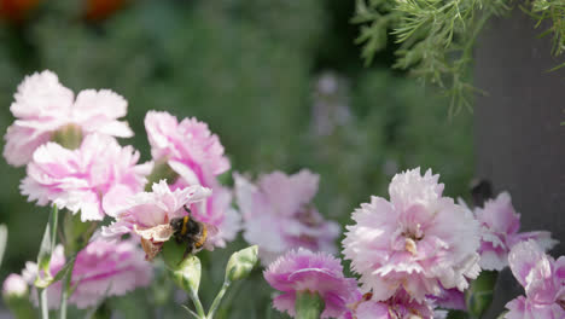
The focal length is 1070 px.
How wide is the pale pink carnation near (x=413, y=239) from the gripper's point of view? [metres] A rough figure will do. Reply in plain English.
The estimated width of the pale pink carnation near (x=413, y=239) is 0.04 m.

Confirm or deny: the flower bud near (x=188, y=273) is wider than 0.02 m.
no

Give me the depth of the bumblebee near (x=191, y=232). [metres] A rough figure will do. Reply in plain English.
Measured from the camera, the bumblebee near (x=191, y=232) is 0.37 m away.

